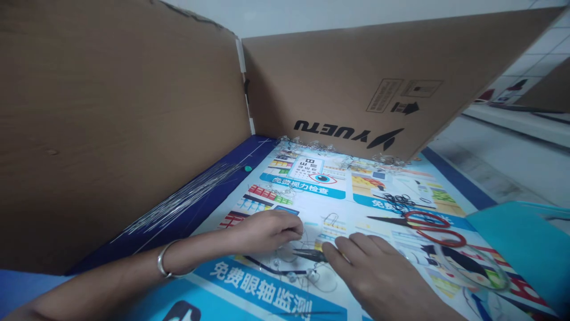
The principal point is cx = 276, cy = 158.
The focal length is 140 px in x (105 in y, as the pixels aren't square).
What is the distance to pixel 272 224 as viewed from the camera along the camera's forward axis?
0.648ft

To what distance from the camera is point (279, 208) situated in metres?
0.343

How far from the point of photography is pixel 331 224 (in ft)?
1.002

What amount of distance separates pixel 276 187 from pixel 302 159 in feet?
0.654

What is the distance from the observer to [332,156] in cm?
56.0

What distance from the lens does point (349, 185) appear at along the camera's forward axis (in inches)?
16.34

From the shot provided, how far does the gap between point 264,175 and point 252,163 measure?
9.2 cm

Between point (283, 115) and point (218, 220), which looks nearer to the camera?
point (218, 220)

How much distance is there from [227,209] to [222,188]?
0.303 ft

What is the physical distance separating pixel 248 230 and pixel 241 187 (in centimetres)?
21.6

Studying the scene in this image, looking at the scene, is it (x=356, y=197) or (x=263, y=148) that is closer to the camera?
(x=356, y=197)

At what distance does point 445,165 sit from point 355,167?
400mm

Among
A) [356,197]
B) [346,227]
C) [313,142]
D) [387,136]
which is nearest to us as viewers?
[346,227]

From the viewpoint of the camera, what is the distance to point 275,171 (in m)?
0.461

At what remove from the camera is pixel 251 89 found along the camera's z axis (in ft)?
1.869

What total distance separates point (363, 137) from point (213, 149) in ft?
1.727

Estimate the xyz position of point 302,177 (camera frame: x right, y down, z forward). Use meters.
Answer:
(0.081, 0.078, 0.439)

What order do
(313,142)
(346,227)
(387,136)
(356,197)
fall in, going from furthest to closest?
(313,142) > (387,136) > (356,197) > (346,227)

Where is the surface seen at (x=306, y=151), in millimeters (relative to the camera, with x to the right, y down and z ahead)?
(125, -39, 572)

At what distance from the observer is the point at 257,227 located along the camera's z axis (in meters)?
0.194

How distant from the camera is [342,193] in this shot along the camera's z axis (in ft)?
1.272

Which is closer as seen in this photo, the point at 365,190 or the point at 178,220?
the point at 178,220

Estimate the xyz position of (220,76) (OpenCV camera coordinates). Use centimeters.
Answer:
(-17.1, -33.5, 43.0)
